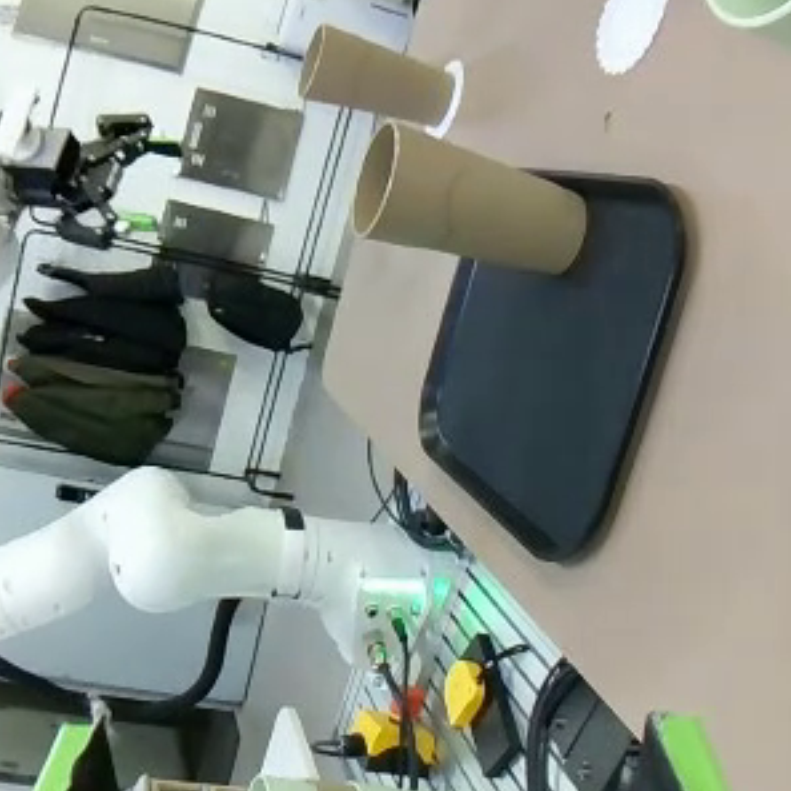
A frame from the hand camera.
**Question:** Up or down: where is the tan cup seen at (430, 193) in the image relative to the white coaster seen at (629, 19)?
**Answer:** Down

**Question:** Relative to the white coaster seen at (629, 19), which way is the tan cup in the photo: right or left?
**Answer:** Left

**Question:** Is the tan cup less broad than 50 millimeters?
**Answer:** Nope

